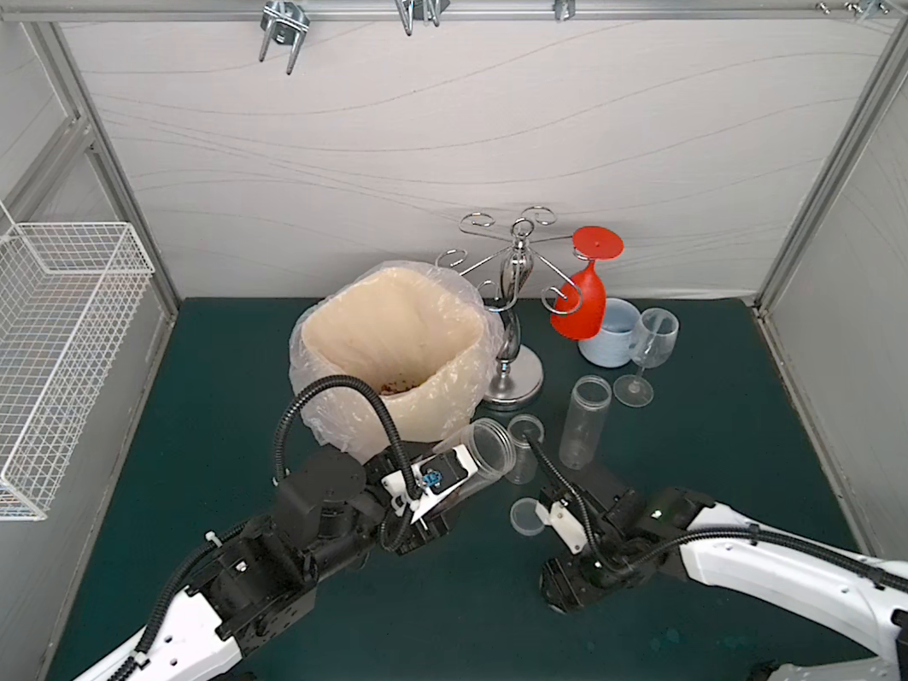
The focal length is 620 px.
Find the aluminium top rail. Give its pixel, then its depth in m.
(8, 2), 0.787 m
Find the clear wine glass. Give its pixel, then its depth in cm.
(654, 341), 99.6 cm
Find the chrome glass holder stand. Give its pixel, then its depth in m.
(517, 378), 1.125 m
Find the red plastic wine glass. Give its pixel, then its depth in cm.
(571, 318), 102.8 cm
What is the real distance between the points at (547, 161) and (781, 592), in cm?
74.1
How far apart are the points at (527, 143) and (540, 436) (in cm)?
46.8
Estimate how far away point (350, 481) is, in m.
0.531
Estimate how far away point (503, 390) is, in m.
1.137
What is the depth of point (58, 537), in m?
0.899
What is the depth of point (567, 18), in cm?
80.3
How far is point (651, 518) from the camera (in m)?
0.618
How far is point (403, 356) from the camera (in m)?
1.027
